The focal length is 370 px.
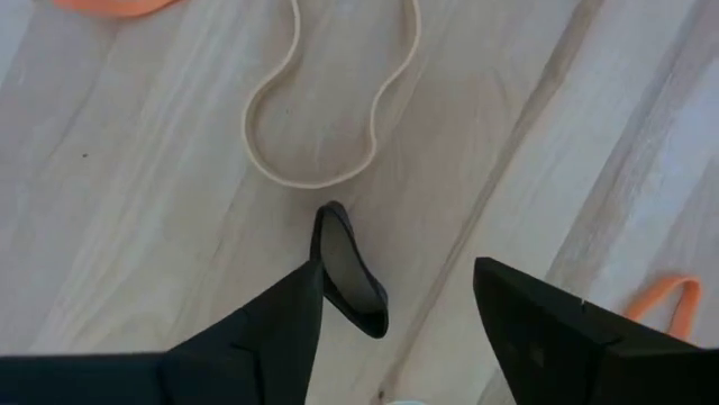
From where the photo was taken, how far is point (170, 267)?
14.7 cm

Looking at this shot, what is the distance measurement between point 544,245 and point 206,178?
149 millimetres

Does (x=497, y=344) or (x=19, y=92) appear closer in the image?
(x=497, y=344)

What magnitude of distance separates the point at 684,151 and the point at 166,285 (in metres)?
0.24

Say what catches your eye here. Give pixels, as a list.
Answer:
- tan band (326, 113)
- small black rubber band (349, 276)

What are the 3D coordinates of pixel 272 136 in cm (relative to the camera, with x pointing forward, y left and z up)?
(14.6, 3.6, 2.8)

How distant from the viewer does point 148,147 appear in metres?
0.14

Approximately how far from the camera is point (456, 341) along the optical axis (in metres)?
0.17

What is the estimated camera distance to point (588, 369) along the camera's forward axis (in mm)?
60

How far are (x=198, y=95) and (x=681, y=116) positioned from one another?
21.1 cm

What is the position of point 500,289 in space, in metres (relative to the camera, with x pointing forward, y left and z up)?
(0.088, -0.034, -0.020)

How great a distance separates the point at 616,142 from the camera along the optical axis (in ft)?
0.53

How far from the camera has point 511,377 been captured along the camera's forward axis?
85 millimetres

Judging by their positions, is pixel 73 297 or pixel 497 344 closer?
pixel 497 344

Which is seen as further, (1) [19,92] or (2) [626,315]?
(2) [626,315]

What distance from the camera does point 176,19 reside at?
13.7cm

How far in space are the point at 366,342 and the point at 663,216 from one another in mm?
150

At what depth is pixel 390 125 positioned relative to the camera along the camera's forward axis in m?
0.15
